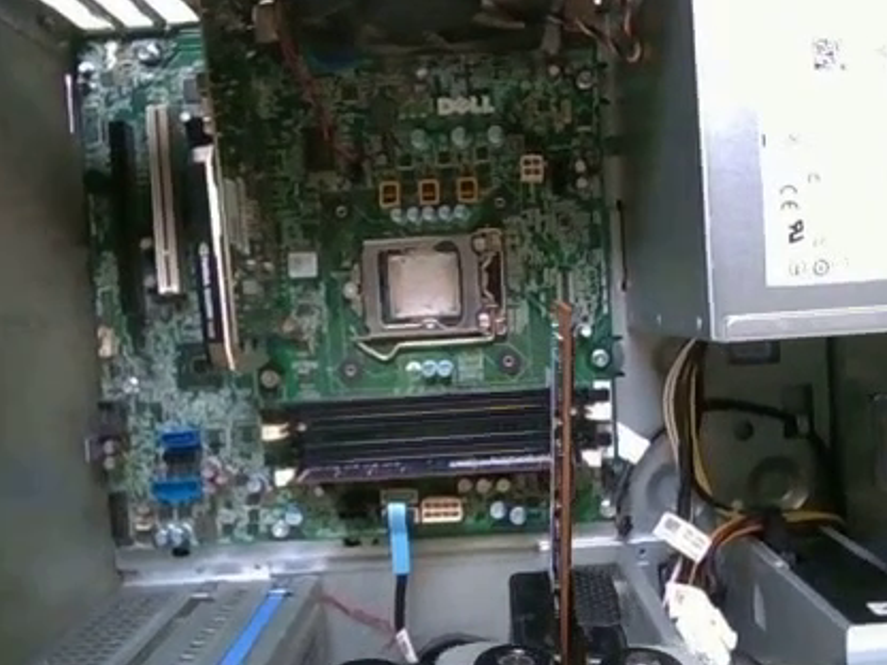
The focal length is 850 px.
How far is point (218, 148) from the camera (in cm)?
32.5
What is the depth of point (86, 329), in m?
0.390
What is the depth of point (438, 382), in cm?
40.2
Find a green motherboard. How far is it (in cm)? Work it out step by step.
Pixel: (408, 207)
Edges: (94, 280), (609, 264)
Size in the image = √((609 − 94)² + (280 − 264)²) = 515 px
Real size ≈ 24.5 cm
Depth = focal length × real size ÷ size in the image = 850 × 24.5 ÷ 515 = 40.4 cm
